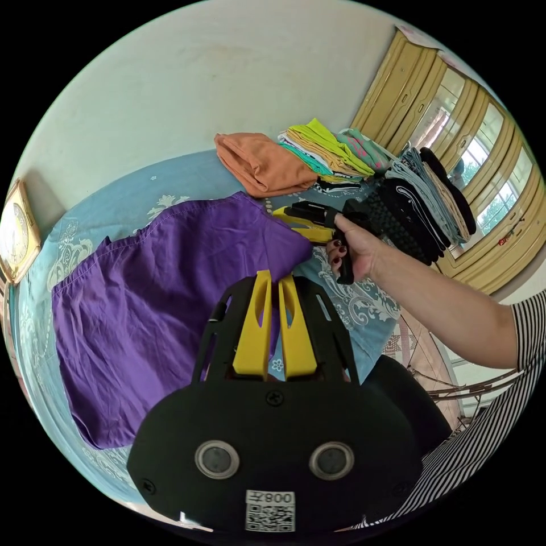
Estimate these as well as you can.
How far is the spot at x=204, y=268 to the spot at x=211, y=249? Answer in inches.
2.0 inches

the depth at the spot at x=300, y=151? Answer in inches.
24.0 inches

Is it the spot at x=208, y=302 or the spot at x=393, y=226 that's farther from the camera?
the spot at x=393, y=226

